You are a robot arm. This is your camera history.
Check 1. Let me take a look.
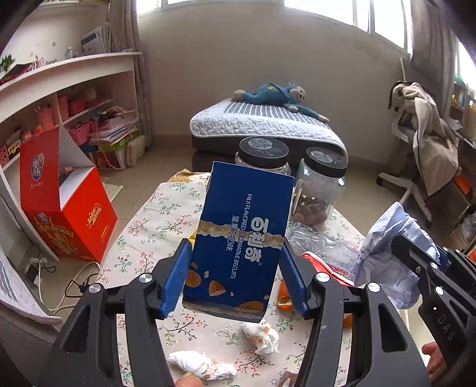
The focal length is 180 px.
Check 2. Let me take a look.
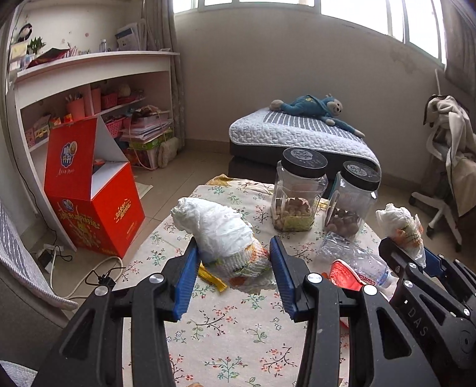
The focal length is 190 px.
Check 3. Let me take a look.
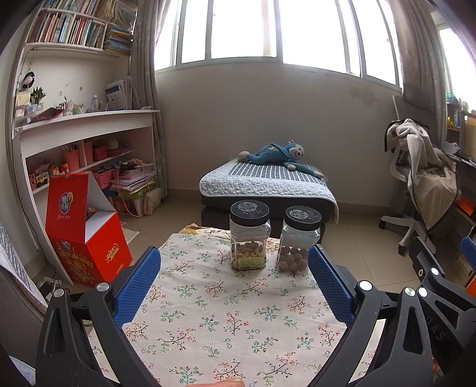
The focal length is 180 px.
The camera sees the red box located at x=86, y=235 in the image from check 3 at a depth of 20.0 inches.
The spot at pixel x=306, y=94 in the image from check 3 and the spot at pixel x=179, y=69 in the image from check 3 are 36.7 inches apart.
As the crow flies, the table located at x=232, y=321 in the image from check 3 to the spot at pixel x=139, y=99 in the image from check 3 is 55.8 inches.
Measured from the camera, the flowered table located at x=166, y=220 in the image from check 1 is 15.3 inches away.
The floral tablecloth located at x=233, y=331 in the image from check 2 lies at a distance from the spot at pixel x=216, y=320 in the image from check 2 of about 1.3 inches.
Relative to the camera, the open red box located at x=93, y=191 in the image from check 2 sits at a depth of 18.8 inches.
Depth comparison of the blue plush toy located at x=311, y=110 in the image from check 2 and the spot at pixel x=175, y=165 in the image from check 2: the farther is the spot at pixel x=175, y=165 in the image from check 2.
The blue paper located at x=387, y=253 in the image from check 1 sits 4.4 inches from the camera.
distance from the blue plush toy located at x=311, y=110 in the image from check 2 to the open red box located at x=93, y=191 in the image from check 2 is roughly 37.4 inches
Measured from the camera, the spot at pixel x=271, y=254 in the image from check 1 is 4.1 inches away.
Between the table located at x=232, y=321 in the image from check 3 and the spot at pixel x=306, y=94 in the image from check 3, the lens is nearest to the table located at x=232, y=321 in the image from check 3.
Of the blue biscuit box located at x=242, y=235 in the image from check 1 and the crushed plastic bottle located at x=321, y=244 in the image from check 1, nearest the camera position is the blue biscuit box.
